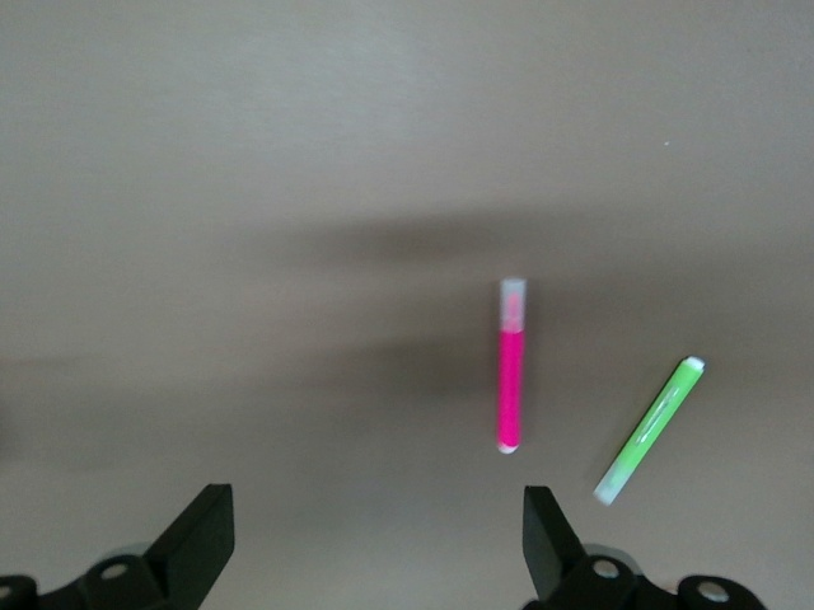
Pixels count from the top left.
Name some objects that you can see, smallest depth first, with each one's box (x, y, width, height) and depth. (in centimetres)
1. pink marker: [497, 278, 30, 176]; 33.1 cm
2. green marker: [594, 357, 111, 148]; 34.8 cm

